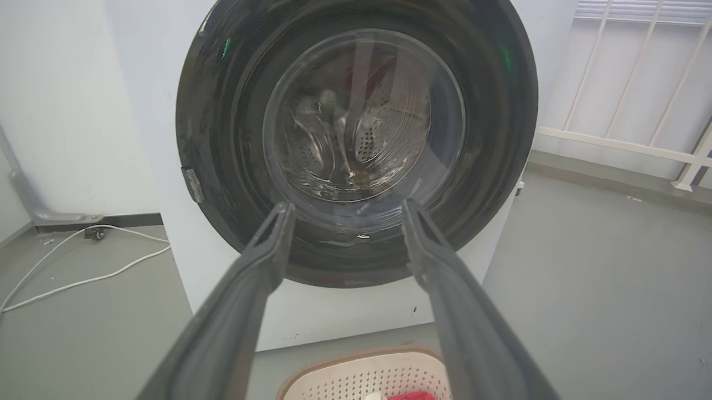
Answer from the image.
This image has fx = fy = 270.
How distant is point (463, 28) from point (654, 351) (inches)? 33.9 in
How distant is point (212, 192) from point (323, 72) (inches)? 8.8 in
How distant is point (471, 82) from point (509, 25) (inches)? 3.1 in
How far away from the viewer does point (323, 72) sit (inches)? 14.8 in
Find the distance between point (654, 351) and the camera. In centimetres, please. 61.2 cm
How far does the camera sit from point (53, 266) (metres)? 0.808 m
